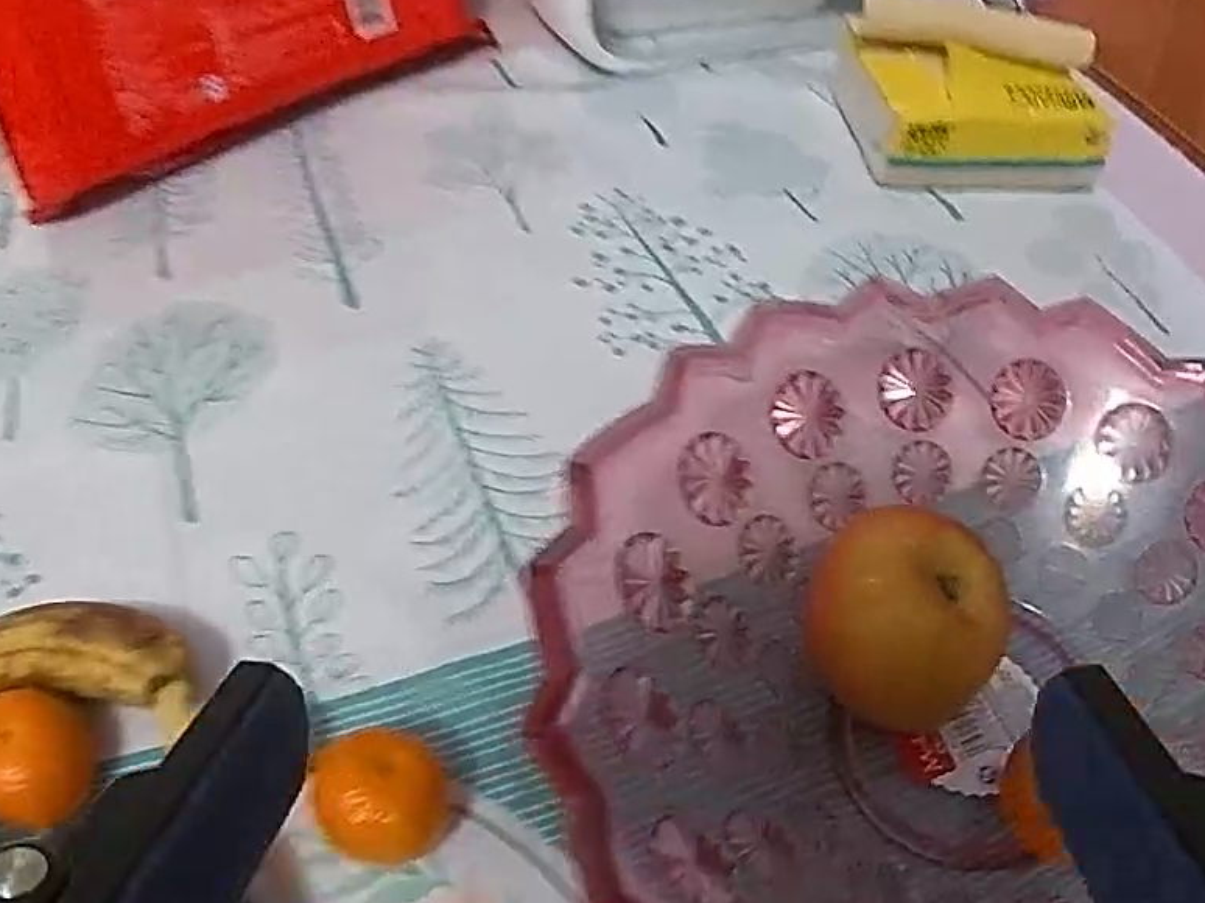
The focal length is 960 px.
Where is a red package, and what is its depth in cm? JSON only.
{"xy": [148, 22], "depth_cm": 41.6}
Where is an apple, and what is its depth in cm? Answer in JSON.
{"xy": [909, 598], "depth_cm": 25.1}
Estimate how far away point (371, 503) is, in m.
0.337
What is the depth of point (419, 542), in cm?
32.7
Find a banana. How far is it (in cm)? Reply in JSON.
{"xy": [80, 648], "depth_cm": 25.4}
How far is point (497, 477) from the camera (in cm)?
34.8
